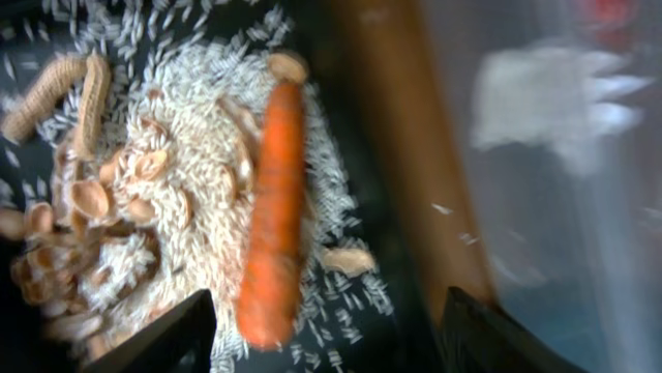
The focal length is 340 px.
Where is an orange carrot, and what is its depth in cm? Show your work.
Position in the image: (270, 296)
Edge pixels: (261, 348), (299, 91)
Size in the image = √((299 − 261)² + (348 − 91)²) = 260 px
True size ≈ 12.4 cm
Distance from the camera = focal length × true size / size in the image = 340 × 12.4 / 260 = 16.2 cm
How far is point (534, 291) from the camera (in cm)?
22.0
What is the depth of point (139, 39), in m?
0.16
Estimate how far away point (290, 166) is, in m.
0.16
